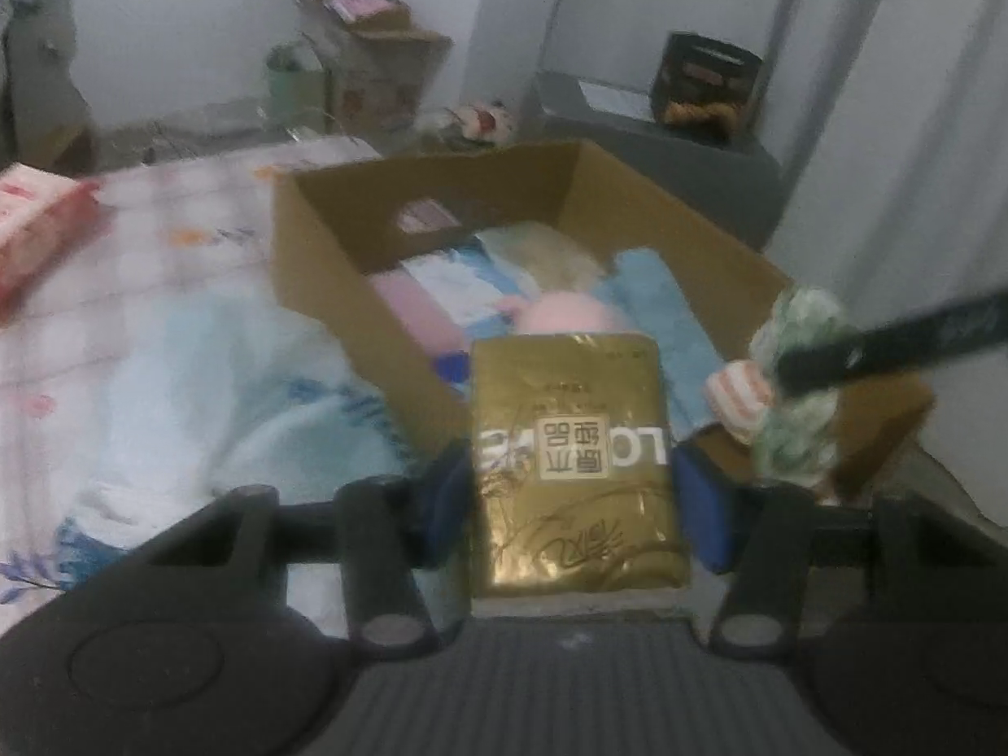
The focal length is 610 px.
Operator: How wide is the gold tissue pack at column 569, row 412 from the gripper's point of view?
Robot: ~43 millimetres.
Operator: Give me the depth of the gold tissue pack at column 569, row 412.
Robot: ~138 millimetres.
